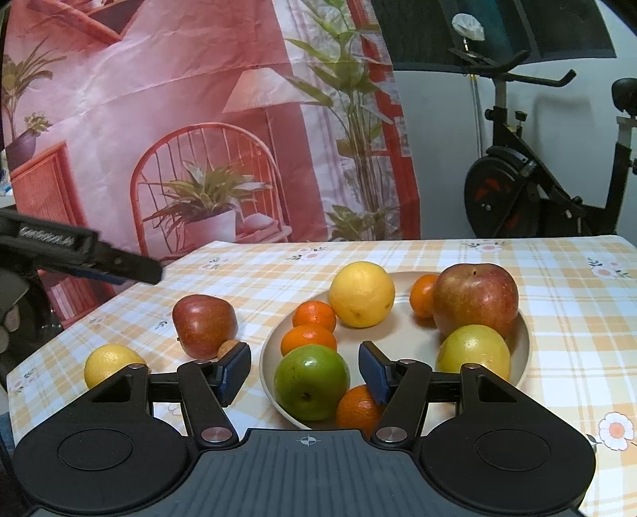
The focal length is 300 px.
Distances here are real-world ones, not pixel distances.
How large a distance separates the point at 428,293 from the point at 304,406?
0.448 feet

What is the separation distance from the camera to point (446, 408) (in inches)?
5.37

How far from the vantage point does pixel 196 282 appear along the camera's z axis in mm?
471

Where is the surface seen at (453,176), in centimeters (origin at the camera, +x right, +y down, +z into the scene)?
(76.3, -52.3, 133.3)

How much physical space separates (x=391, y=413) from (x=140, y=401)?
0.064m

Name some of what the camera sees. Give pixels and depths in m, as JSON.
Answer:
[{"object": "dark red apple", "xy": [203, 320], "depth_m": 0.236}, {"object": "large red apple", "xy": [475, 301], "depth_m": 0.161}, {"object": "big yellow citrus", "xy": [362, 294], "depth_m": 0.225}, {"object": "yellow-green fruit", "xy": [474, 352], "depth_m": 0.133}, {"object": "beige plate", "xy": [521, 342], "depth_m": 0.154}, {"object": "lemon", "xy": [111, 364], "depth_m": 0.201}]

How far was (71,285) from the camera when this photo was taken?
1.990 ft

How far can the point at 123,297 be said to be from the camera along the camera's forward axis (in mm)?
492

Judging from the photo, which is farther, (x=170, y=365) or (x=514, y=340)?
(x=170, y=365)

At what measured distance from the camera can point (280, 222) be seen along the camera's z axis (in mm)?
827

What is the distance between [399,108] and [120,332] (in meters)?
1.016

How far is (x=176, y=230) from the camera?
0.711 meters

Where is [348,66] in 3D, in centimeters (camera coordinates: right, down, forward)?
(13.6, -66.4, 75.2)

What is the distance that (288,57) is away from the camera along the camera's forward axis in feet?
2.220

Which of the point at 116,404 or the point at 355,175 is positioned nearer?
the point at 116,404

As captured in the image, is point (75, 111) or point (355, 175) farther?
point (355, 175)

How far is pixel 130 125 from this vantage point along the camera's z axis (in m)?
0.575

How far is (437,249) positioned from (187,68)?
729 mm
